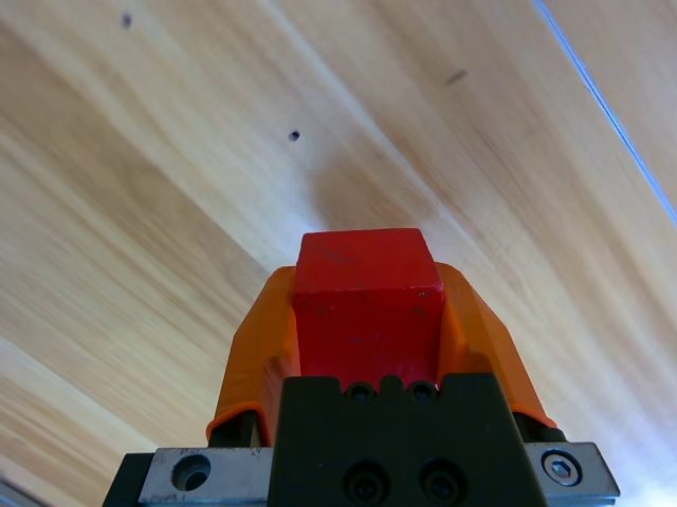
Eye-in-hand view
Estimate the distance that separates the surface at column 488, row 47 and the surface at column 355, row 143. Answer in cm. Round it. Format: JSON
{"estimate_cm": 6}
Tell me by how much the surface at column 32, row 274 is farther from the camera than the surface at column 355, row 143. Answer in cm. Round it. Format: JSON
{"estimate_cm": 4}
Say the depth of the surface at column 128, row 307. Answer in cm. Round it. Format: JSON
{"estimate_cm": 20}
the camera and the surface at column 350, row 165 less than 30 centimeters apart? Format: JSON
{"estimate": true}
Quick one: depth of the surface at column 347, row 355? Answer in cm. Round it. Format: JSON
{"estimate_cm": 12}
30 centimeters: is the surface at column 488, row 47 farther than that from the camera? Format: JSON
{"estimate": false}
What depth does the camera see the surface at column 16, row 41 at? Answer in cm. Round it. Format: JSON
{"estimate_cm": 15}
